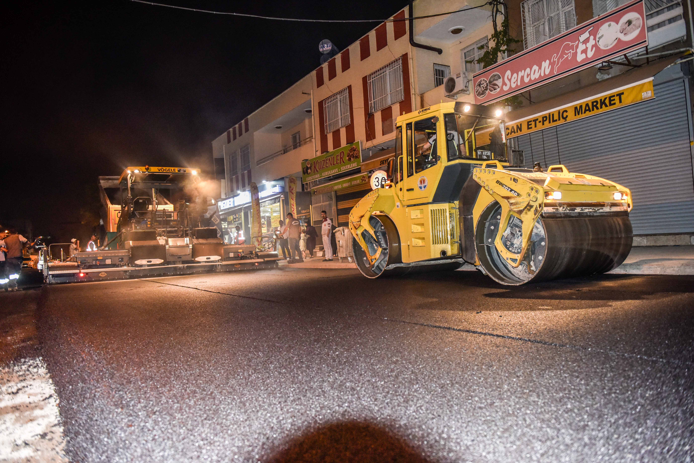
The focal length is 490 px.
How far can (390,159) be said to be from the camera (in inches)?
355

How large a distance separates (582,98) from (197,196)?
11636mm

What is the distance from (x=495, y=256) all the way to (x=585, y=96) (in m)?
6.22

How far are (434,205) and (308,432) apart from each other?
6.40m

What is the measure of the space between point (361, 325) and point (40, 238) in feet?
58.2

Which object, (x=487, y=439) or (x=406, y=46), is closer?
(x=487, y=439)

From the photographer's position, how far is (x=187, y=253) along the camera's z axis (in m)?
14.7

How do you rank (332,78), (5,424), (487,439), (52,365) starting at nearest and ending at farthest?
(487,439) → (5,424) → (52,365) → (332,78)

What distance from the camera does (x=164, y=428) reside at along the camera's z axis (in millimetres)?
2260

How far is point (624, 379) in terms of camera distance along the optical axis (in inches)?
99.3

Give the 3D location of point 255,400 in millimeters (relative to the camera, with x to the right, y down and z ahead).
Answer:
(-487, 901, 2594)

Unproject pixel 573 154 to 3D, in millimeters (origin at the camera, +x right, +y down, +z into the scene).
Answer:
(6185, -2107, 13250)

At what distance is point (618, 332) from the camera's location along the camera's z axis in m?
3.55

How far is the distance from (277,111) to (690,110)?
20263 millimetres

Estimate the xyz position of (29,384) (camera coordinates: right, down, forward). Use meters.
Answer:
(-2.08, 1.00, 3.19)

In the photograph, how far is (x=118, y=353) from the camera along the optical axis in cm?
386

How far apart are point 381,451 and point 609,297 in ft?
13.8

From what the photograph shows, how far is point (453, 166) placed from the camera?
7832 mm

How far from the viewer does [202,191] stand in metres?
16.2

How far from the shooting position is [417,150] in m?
8.55

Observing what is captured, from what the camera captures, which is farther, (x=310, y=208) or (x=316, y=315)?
(x=310, y=208)

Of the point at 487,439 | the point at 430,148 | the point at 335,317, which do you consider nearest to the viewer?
the point at 487,439

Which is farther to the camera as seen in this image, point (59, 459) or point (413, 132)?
point (413, 132)
